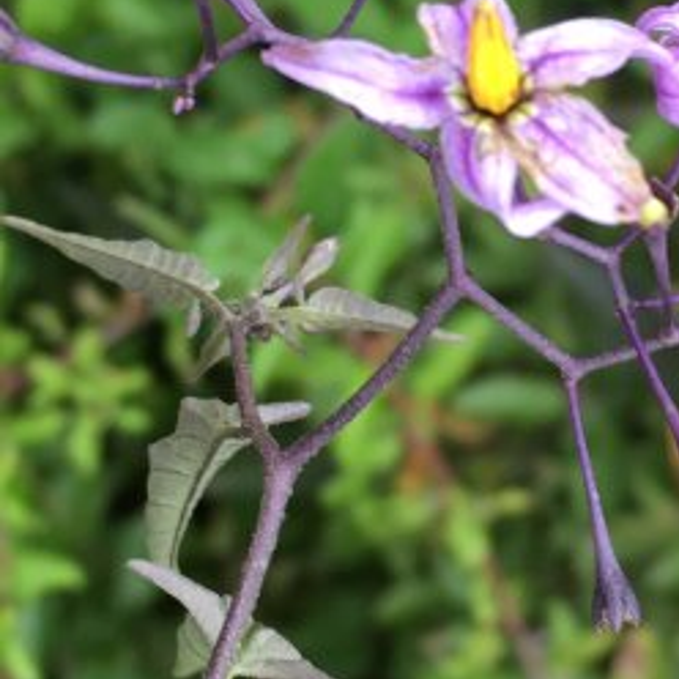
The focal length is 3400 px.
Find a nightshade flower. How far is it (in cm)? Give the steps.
Position in the image: (499, 108)
Endpoints: (277, 45), (666, 212)
Size in pixels = √((666 − 277)² + (212 − 45)²) = 423 px
True size ≈ 1.8 cm
Depth = focal length × true size ÷ size in pixels = 3400 × 1.8 ÷ 423 = 14.5 cm
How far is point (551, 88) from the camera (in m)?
0.144
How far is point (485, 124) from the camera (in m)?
0.141
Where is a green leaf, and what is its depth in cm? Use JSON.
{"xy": [253, 644], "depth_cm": 15.0}
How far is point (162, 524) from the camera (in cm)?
15.2
